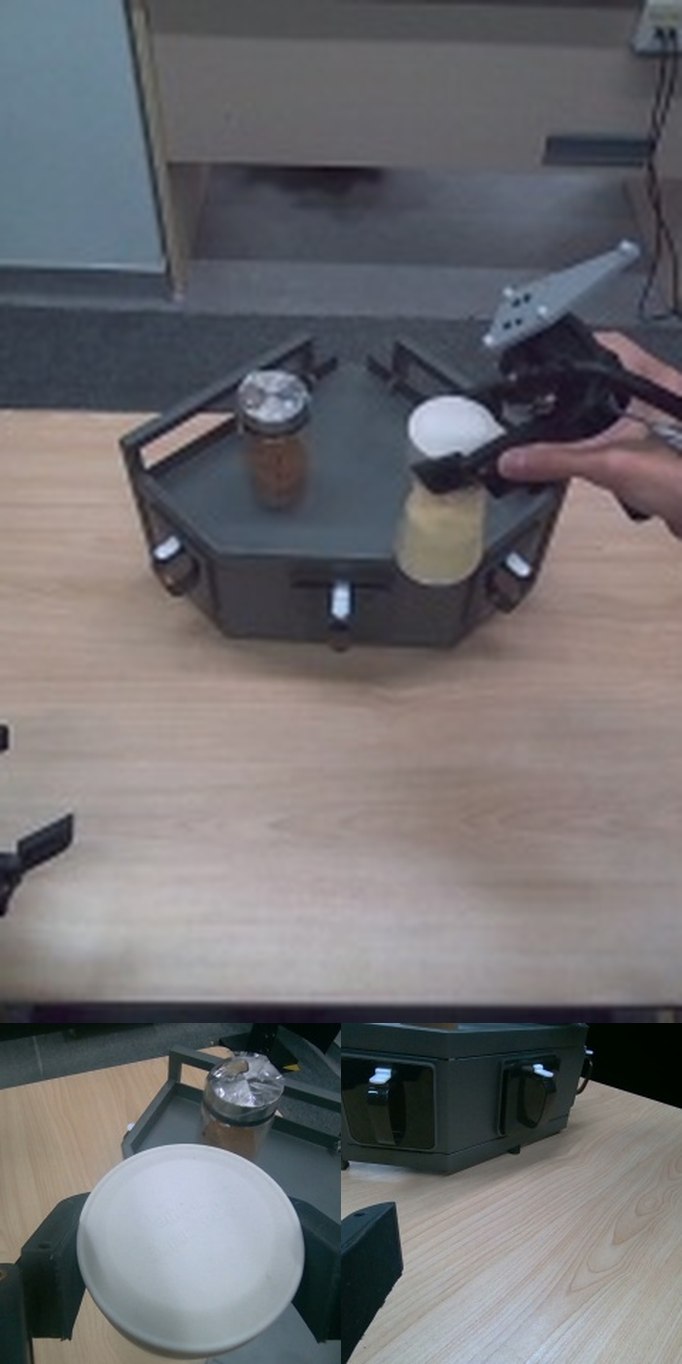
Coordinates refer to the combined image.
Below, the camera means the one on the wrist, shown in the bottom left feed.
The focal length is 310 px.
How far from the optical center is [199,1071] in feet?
2.30

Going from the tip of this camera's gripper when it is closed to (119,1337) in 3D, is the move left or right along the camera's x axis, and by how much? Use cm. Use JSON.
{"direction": "left", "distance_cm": 6.8}

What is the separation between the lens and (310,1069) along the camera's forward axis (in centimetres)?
182.8

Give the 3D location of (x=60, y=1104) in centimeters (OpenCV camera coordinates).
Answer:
(-22.7, -18.3, 62.3)

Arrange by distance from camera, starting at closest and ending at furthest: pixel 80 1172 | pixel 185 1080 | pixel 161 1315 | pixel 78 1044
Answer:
pixel 161 1315 < pixel 80 1172 < pixel 185 1080 < pixel 78 1044

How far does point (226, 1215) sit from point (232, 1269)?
16mm

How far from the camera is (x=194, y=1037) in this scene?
1.85 metres

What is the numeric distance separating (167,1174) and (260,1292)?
0.04 metres

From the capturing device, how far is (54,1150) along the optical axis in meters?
0.56

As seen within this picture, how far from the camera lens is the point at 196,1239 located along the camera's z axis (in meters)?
0.09

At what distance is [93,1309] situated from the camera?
1.347 feet

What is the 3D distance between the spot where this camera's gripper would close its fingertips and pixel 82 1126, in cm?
53.2

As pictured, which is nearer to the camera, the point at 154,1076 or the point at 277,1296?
the point at 277,1296

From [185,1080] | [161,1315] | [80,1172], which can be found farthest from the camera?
[185,1080]

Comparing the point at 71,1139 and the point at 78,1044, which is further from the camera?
the point at 78,1044

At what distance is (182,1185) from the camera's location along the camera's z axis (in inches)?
3.76

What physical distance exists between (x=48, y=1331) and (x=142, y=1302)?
0.081 ft

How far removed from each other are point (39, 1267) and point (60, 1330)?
1.8 cm

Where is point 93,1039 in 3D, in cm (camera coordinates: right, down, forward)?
(-45.4, -90.3, 177.8)

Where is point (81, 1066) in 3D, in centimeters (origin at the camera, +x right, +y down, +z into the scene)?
(-48.0, -68.6, 163.7)

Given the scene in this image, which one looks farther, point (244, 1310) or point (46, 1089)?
point (46, 1089)

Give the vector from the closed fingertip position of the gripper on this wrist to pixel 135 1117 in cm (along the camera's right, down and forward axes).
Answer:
(-7.3, -15.9, 50.5)

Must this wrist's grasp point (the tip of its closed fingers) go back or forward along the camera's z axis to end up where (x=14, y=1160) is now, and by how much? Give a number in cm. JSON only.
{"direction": "forward", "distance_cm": 42.7}

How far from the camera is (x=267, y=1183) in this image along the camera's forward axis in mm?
97

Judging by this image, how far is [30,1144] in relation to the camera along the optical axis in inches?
22.13
